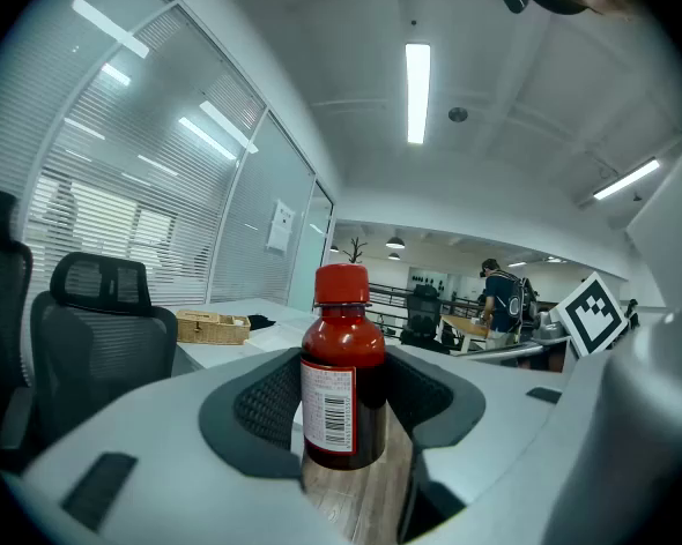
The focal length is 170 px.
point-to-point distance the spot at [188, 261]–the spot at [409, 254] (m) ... 4.67
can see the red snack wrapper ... N.
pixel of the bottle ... [343, 373]
